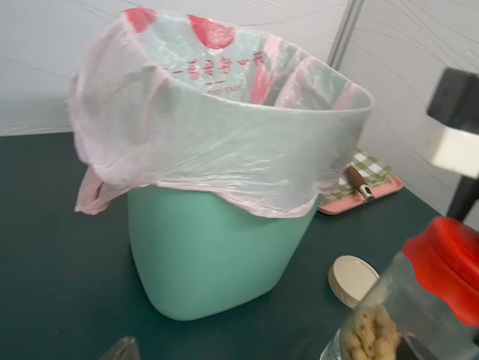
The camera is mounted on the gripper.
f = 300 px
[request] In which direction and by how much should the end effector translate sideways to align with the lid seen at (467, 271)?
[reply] Right: 0.117 metres
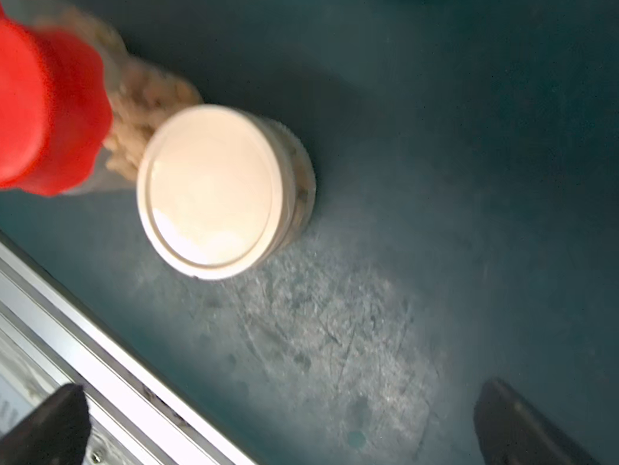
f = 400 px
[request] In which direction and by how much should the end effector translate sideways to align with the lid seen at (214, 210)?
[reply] Left: 0.033 metres
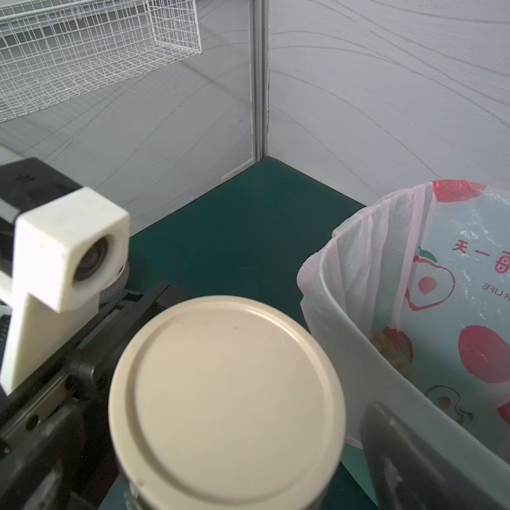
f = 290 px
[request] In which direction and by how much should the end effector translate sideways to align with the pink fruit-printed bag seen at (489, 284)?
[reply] Right: 0.260 metres
